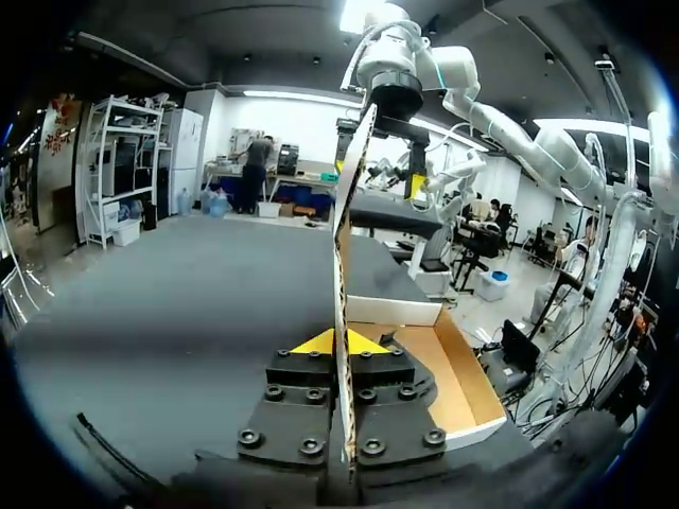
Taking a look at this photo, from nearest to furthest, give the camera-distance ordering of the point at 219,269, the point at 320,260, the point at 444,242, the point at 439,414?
the point at 439,414
the point at 219,269
the point at 320,260
the point at 444,242

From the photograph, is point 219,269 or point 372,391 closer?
point 372,391

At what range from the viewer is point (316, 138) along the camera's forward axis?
4.381 metres

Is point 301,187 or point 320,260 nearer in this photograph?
point 320,260

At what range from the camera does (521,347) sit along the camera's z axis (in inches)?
26.79

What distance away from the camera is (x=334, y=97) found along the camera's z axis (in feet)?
12.651

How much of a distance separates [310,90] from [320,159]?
5.128ft

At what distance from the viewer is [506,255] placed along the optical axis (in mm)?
4508

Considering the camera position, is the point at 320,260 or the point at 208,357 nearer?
the point at 208,357

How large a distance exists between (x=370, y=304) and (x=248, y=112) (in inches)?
208.59

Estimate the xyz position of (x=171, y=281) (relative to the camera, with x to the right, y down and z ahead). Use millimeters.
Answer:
(-277, 53, 286)

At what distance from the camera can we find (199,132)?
3387 mm

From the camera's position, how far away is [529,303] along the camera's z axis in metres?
2.120

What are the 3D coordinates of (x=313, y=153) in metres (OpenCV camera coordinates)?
(-0.597, -2.060, 4.490)

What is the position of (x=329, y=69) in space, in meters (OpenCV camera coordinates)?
(-0.243, -3.679, 3.503)

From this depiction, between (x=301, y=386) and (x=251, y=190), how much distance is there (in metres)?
4.531

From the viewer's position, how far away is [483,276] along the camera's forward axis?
7.014ft

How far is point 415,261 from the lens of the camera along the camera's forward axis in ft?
5.180

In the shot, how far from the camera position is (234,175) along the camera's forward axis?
12.943 ft

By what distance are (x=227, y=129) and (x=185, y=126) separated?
143.1 centimetres

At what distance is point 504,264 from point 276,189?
4844 millimetres

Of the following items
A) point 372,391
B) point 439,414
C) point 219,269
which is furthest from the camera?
point 219,269

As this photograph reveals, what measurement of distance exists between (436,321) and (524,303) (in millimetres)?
2951
